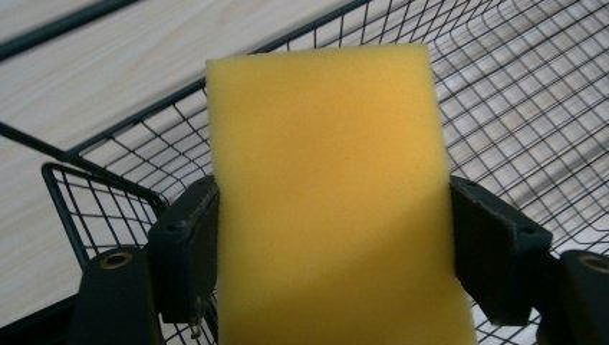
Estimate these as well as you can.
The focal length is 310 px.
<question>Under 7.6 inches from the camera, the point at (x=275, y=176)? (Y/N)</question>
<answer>Y</answer>
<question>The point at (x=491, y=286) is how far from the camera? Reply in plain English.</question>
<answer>From the lens, the point at (x=491, y=286) is about 2.7 inches away.</answer>
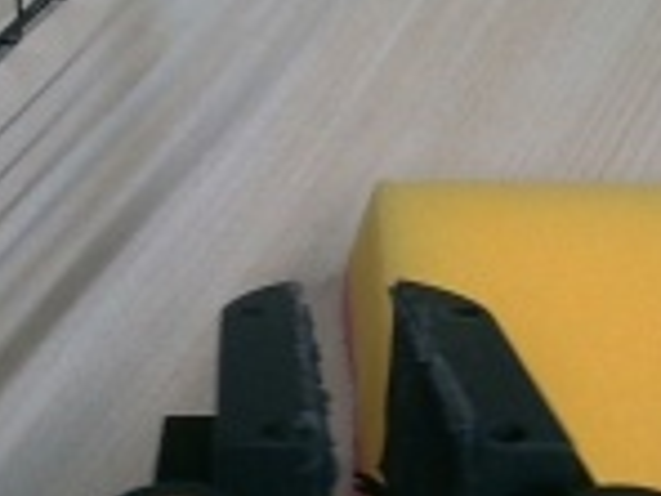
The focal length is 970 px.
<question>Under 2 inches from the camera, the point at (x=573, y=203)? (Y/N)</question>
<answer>N</answer>
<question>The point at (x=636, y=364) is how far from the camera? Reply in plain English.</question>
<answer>From the lens, the point at (x=636, y=364) is about 4.5 inches away.</answer>
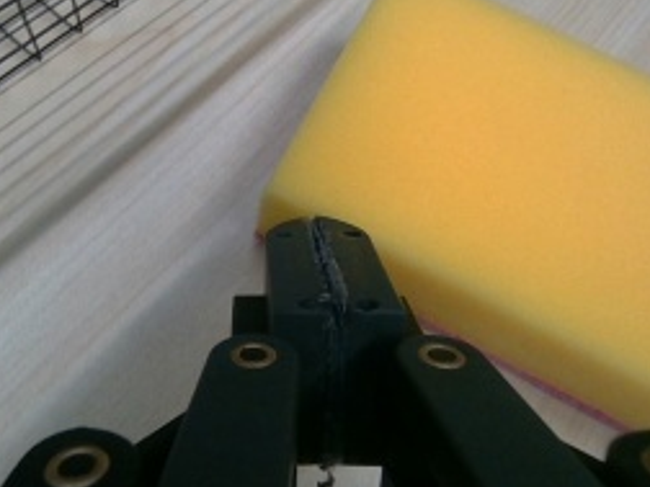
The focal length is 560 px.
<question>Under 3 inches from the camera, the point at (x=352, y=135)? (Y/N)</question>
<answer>N</answer>
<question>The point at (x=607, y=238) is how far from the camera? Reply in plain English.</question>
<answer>From the lens, the point at (x=607, y=238) is about 4.8 inches away.</answer>
